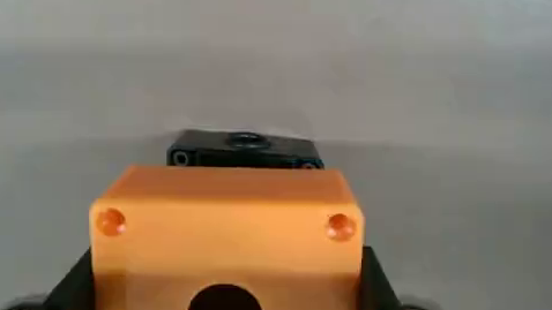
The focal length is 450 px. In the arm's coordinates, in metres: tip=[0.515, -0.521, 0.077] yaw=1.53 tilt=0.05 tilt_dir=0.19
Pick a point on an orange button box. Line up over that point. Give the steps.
Orange button box: pixel (226, 274)
Going straight down, the gripper lands at: (233, 257)
Offset right in the image ~ 0.000 m
Offset up in the image ~ 0.010 m, ignoring height (the point only appears below the landing spot because of the viewpoint)
Image right, in the arm's axes = (cos(yaw), sin(yaw)) = (cos(1.53), sin(1.53)) = (0.041, 0.999)
Image up, in the arm's axes = (-sin(yaw), cos(yaw)) = (-0.999, 0.041)
Move = offset right * image right + offset up * image up = 0.000 * (0.041, 0.999) + 0.010 * (-0.999, 0.041) = (-0.010, 0.000) m
Goal = tip + move = (0.515, -0.521) + (-0.010, 0.000) = (0.505, -0.521) m
Length of the move = sqrt((-0.010)**2 + 0.000**2) = 0.010 m
Lined up already (within 0.02 m)? 0.010 < 0.02, so yes
